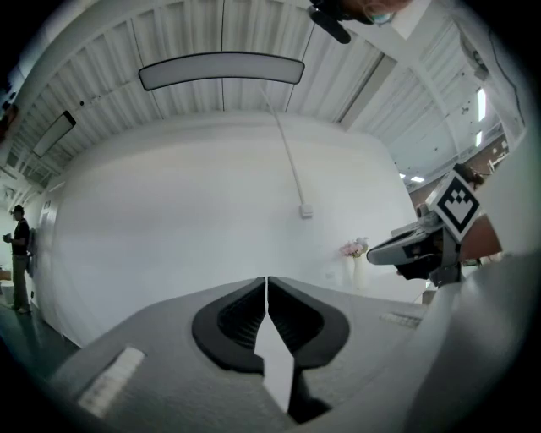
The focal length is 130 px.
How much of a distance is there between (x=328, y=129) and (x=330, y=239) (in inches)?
55.22

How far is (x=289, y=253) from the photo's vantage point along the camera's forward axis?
80.7cm

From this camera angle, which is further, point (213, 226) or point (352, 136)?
point (352, 136)

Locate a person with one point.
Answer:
[19,253]

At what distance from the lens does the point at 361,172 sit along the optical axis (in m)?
1.214

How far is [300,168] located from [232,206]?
2.163ft

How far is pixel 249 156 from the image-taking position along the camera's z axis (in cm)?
100.8

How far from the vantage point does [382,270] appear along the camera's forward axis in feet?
2.691

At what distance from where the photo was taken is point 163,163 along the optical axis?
87.1 cm

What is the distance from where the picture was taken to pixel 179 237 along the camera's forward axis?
0.725 m

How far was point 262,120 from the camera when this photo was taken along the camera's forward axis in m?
1.206

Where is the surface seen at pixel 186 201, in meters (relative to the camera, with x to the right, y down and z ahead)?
(-0.576, -0.094, 0.806)

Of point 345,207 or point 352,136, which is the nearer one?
point 345,207

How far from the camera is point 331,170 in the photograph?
1.118m

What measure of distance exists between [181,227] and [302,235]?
818 mm

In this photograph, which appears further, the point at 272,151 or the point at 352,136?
the point at 352,136

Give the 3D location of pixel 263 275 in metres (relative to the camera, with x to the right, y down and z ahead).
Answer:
(-0.032, 0.370, 0.739)

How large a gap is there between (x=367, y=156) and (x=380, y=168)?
0.258 meters
